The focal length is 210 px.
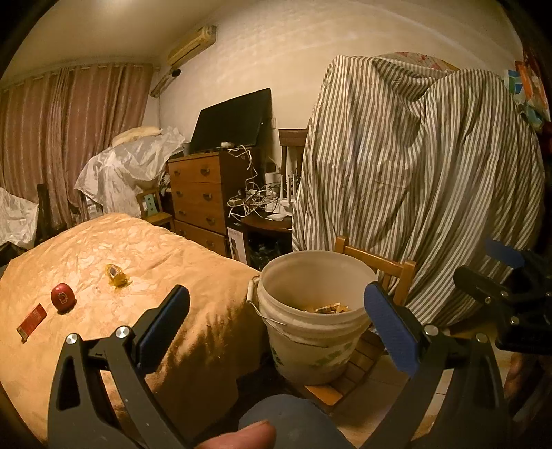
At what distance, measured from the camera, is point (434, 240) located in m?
0.659

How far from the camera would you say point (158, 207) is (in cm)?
197.3

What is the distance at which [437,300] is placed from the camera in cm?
63.5

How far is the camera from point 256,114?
141.3 centimetres

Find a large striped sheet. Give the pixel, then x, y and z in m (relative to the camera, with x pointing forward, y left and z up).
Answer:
(414, 180), at (0.669, -0.512, 0.177)

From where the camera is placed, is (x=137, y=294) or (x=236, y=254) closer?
(x=137, y=294)

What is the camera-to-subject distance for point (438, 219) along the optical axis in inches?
25.29

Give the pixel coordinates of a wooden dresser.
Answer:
(204,200)

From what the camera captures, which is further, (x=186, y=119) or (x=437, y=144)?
(x=186, y=119)

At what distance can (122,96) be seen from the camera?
5.864 ft

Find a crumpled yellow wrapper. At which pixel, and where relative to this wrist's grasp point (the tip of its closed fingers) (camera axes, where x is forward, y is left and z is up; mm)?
[117,275], offset (291, 423, -92)

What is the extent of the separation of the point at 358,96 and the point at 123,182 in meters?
2.059

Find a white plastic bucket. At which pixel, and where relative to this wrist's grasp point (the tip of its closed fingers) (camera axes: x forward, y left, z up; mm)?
(312, 338), offset (187, -57, -154)

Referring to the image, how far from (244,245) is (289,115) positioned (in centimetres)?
95.8

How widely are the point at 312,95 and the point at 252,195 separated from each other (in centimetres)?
81.3

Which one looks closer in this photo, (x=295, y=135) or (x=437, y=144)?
(x=437, y=144)

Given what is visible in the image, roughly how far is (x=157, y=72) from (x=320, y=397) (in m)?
3.649

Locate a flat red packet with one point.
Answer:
[31, 319]

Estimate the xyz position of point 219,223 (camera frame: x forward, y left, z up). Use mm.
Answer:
(1467, 424, 24)

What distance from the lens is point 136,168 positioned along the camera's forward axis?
1.690 meters

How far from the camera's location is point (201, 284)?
0.442m

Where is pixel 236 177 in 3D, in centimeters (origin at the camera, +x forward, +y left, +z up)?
(137.2, 28.8, 33.0)
